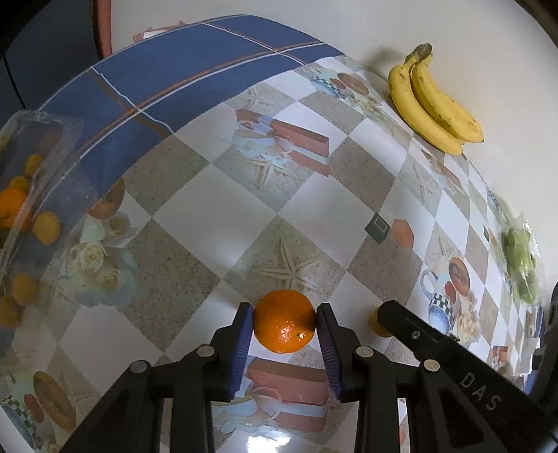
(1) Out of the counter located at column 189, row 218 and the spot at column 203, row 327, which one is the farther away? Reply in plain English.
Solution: For the counter located at column 189, row 218 versus the spot at column 203, row 327, the deeper object is the counter located at column 189, row 218.
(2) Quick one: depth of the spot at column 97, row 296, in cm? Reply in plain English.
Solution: The distance from the camera to the spot at column 97, row 296 is 11.1 cm.
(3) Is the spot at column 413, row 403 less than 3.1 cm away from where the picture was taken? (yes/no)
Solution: No.
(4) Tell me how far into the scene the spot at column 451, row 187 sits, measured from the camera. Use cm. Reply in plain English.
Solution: The spot at column 451, row 187 sits 25.1 cm from the camera.
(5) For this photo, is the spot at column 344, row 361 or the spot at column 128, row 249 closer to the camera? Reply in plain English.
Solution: Comparing the spot at column 344, row 361 with the spot at column 128, row 249, the nearer to the camera is the spot at column 344, row 361.
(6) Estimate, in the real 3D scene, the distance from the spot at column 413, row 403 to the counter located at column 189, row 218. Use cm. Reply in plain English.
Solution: Between the spot at column 413, row 403 and the counter located at column 189, row 218, the distance is 16.1 cm.
